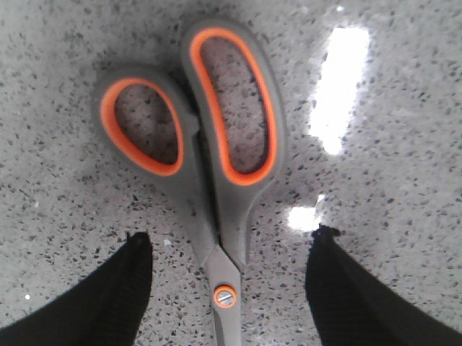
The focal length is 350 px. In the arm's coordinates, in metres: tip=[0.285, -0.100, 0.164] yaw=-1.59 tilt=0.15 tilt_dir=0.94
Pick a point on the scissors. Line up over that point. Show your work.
Scissors: at (219, 237)
Spot straight below the gripper: (239, 210)
Error right in the picture ≈ -0.009 m
Error up in the picture ≈ -0.015 m
Picture right, in the arm's axes = (cos(yaw), sin(yaw)) = (cos(-1.59), sin(-1.59)) = (-0.019, -1.000)
Picture up, in the arm's axes = (-sin(yaw), cos(yaw)) = (1.000, -0.019)
Move = error right × picture right + error up × picture up = -0.009 × (-0.019, -1.000) + (-0.015) × (1.000, -0.019) = (-0.015, 0.009) m
Target = tip + move = (0.285, -0.100) + (-0.015, 0.009) = (0.270, -0.091) m
Length of the move = √((-0.015)² + 0.009²) = 0.017 m
Lined up before the move (within 0.02 m)? 0.017 < 0.02, so yes
